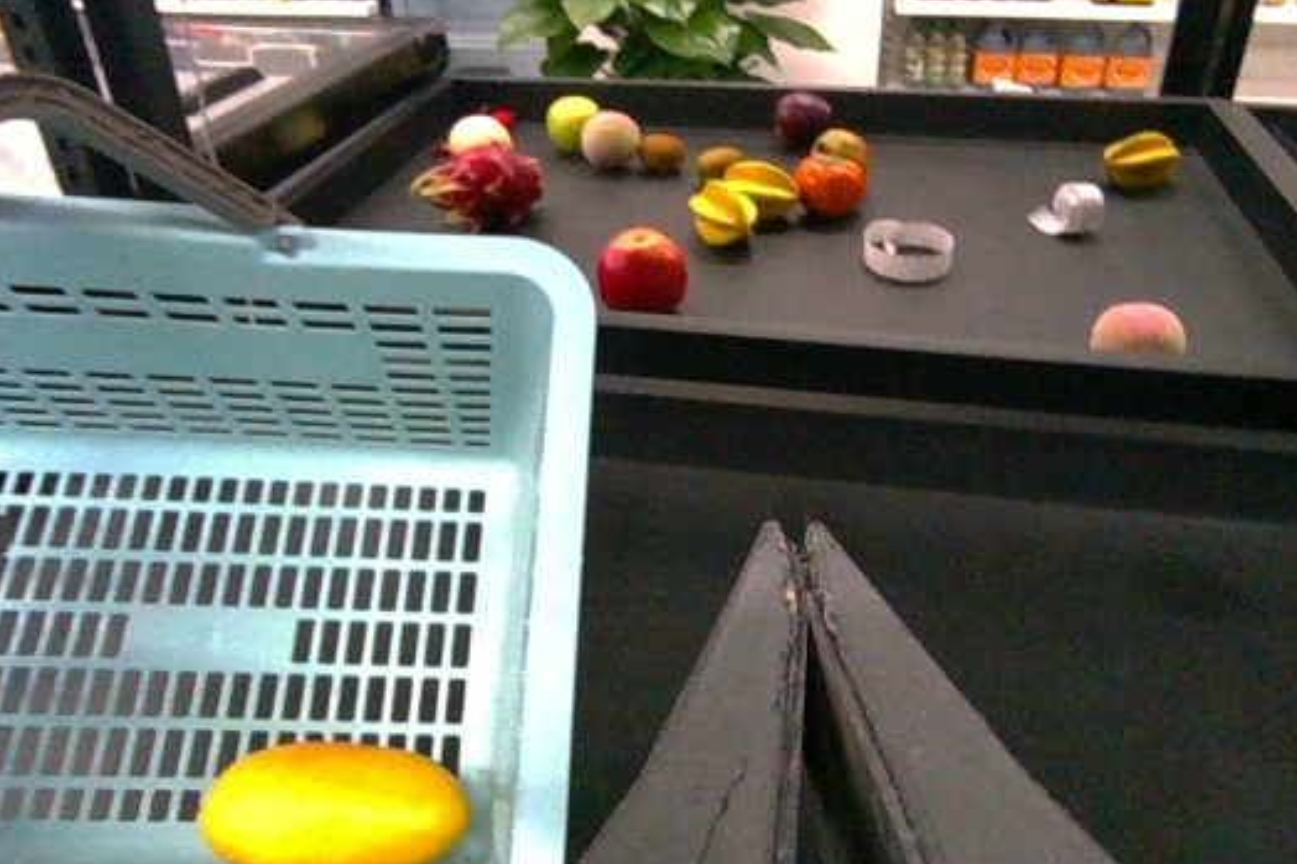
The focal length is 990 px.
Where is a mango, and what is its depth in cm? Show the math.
Pixel: (335, 810)
Endpoints: (199, 810), (471, 810)
Apparent size = 471 - 199 = 272 px
Physical size ≈ 12.2 cm
Depth = focal length · physical size / apparent size = 990 · 12.2 / 272 = 44.4 cm
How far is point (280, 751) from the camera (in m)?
0.463
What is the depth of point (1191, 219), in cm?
119.5
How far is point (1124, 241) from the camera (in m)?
1.151
